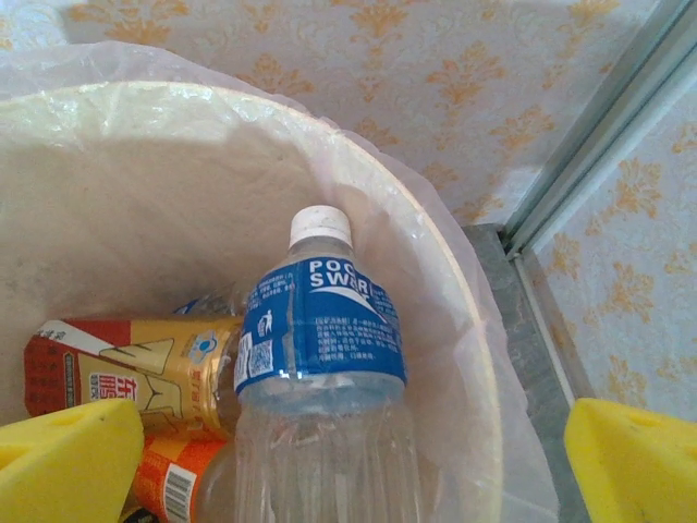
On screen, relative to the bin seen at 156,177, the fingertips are lower.
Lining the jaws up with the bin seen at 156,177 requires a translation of 10.7 centimetres left and 1.2 centimetres up.
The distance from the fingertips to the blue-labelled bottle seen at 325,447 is 5.3 centimetres.
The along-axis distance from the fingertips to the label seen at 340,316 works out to 6.3 centimetres.
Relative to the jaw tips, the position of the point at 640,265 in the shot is higher.
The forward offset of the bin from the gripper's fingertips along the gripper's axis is 15.6 centimetres.
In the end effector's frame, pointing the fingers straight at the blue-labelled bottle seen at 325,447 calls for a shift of 0.9 centimetres left and 4.4 centimetres down.
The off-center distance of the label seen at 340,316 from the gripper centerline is 0.5 centimetres left.
